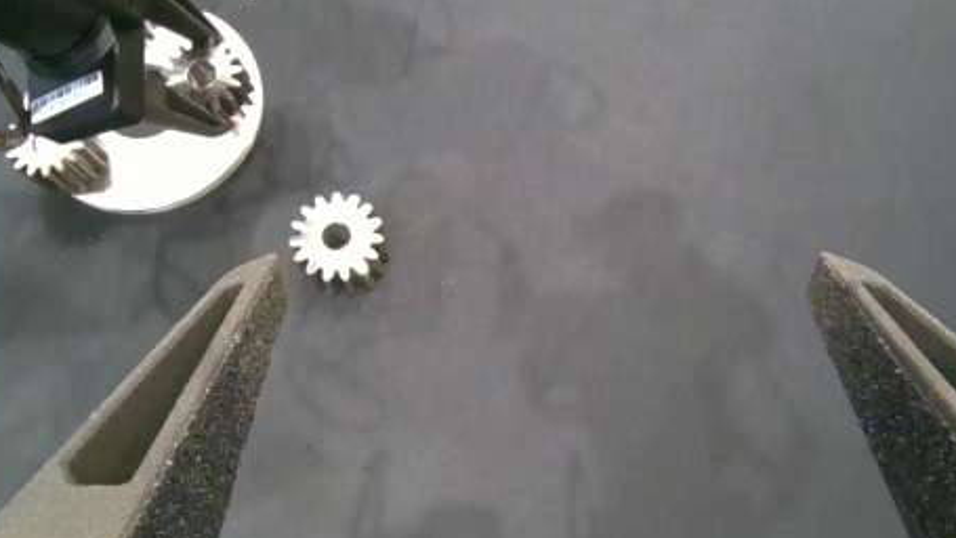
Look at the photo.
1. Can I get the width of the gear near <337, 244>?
4.7 centimetres
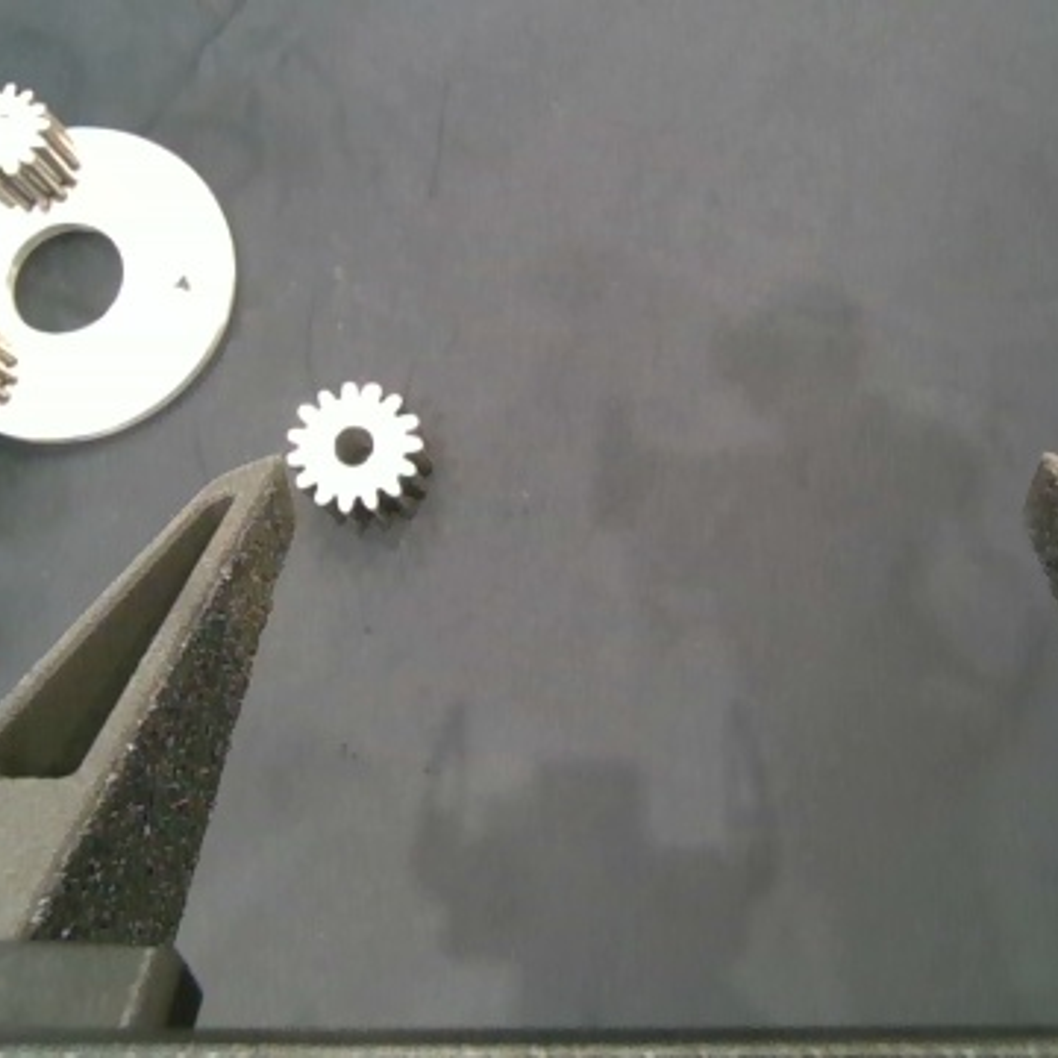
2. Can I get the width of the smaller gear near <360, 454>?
4.9 centimetres
